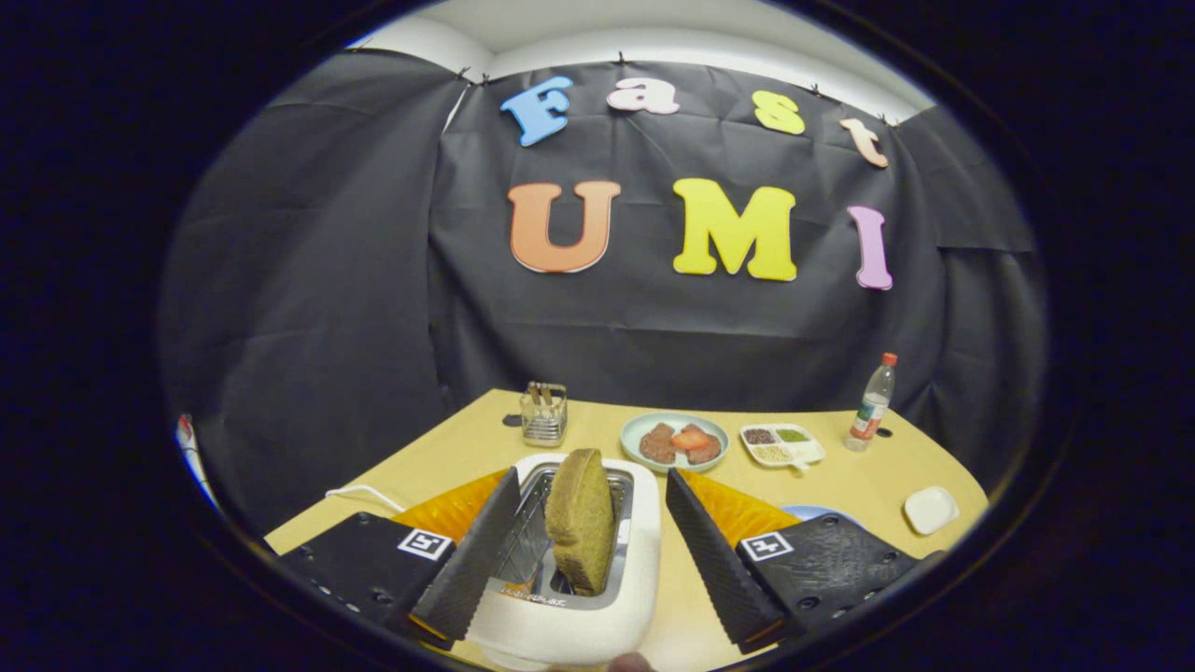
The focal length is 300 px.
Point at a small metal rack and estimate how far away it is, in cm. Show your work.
Pixel: (544, 413)
Endpoints: (520, 414), (567, 414)
Apparent size = 567 - 520 = 47 px
True size ~ 8.3 cm
Distance from the camera = focal length * true size / apparent size = 300 * 8.3 / 47 = 53.0 cm
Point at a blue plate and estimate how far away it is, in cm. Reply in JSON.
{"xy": [814, 511], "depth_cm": 24.9}
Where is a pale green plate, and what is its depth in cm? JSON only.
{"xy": [674, 428], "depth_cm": 57.3}
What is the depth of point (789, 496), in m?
0.33
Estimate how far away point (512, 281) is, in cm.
81.5
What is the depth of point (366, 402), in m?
0.59
